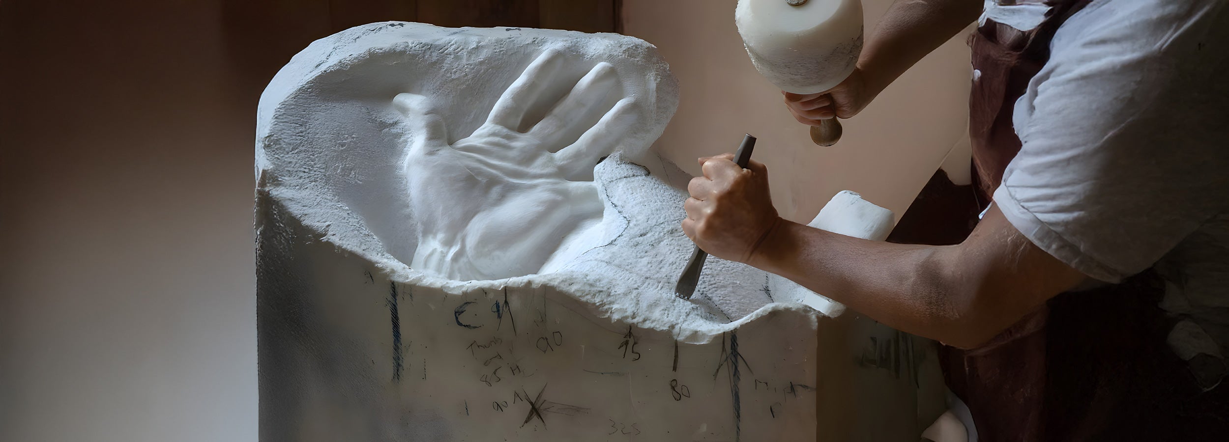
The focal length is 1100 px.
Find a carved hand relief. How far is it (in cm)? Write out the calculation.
Location: (516, 173)
Endpoints: (411, 266), (617, 80)
Size in the image = sqrt((617 - 411)**2 + (266 - 80)**2) = 278 px
Real size ~ 26.0 cm
Distance = focal length * real size / size in the image = 1100 * 26.0 / 278 = 102.9 cm
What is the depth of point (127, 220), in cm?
142.9
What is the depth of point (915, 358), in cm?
94.0
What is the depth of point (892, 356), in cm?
91.9
